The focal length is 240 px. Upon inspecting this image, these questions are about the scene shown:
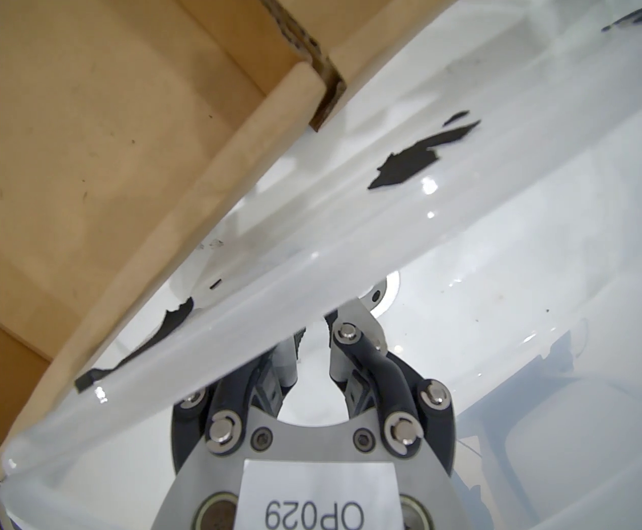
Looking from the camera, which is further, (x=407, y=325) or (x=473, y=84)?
(x=407, y=325)

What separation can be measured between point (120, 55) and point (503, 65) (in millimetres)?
175

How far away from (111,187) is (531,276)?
0.825ft

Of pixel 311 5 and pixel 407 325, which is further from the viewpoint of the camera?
pixel 407 325

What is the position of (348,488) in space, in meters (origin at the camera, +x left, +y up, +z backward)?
(-0.006, -0.047, -0.048)

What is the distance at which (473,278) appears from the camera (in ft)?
0.499

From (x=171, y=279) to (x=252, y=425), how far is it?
0.321 feet

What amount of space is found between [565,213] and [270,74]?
0.616ft

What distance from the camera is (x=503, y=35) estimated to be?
11.0cm

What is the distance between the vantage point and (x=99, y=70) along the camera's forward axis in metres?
0.093

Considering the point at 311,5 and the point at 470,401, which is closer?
the point at 311,5

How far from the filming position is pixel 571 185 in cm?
14.3

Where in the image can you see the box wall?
[164, 211]

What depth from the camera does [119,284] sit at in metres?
0.059

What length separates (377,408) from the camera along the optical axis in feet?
0.214

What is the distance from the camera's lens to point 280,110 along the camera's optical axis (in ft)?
0.173

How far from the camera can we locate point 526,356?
190 millimetres

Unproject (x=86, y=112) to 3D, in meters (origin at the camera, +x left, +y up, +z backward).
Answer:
(0.104, 0.068, -0.097)
